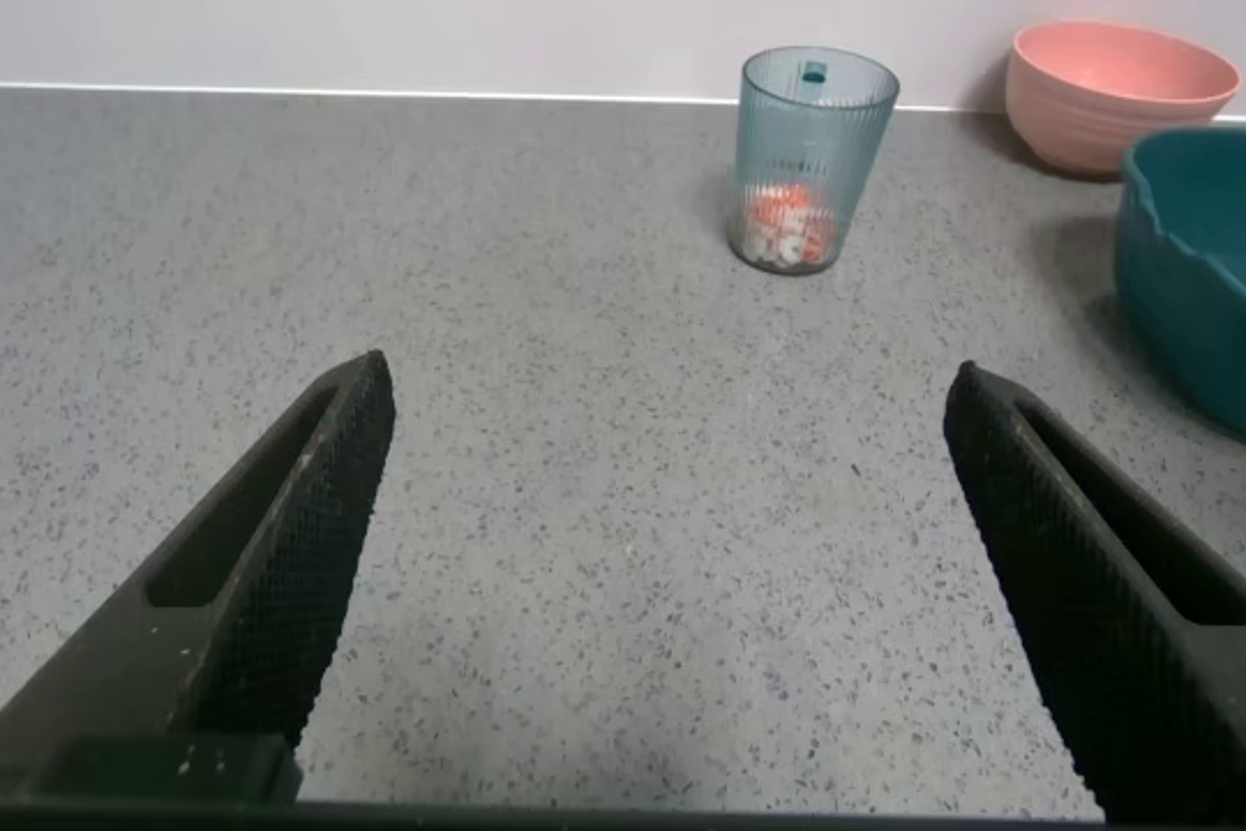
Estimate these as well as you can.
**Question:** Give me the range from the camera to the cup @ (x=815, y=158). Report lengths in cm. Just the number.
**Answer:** 40.8

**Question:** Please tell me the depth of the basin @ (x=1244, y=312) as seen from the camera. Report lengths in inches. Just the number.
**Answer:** 12.8

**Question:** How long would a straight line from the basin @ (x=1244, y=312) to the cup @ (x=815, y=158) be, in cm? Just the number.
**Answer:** 20.9

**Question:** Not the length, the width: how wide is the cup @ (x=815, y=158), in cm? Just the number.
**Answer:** 7.6

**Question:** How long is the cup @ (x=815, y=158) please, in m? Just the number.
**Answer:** 0.138

